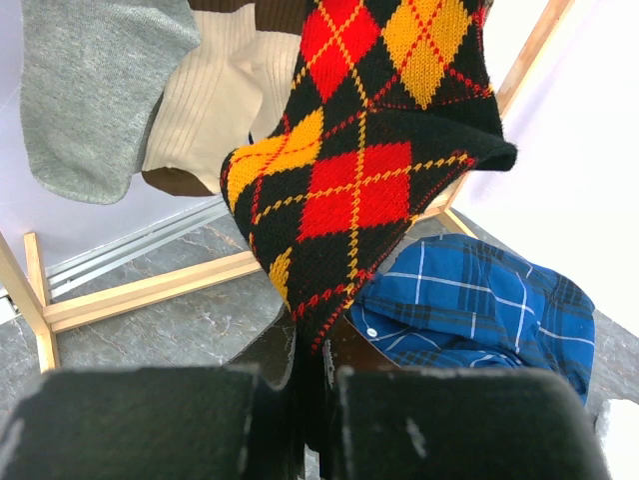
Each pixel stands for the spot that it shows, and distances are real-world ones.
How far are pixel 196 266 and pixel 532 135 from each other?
538 millimetres

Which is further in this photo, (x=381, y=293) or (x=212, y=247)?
(x=212, y=247)

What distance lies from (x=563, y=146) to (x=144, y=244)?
2.061 ft

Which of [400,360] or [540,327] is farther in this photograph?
[540,327]

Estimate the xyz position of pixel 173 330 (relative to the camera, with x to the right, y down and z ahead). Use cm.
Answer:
(-16.6, 10.2, 44.5)

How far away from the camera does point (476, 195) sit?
0.71 m

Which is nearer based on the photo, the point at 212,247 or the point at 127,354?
the point at 127,354

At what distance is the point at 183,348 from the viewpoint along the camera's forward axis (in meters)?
0.43

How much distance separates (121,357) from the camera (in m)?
0.41

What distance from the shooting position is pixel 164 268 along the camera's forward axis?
0.50 metres

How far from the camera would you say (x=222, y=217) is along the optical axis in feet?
1.92

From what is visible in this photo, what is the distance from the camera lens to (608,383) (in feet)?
1.72

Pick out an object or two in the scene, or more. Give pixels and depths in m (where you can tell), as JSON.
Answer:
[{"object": "grey sock", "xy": [90, 101]}, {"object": "argyle sock", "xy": [369, 169]}, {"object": "beige sock", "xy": [214, 110], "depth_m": 0.278}]

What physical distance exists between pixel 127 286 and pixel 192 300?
0.08m

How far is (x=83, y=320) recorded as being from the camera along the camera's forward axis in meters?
0.42

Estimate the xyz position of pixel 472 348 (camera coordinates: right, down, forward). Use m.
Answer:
(0.160, 0.111, 0.401)

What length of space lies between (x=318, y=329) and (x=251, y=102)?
0.24 meters

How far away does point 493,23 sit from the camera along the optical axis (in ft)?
1.90
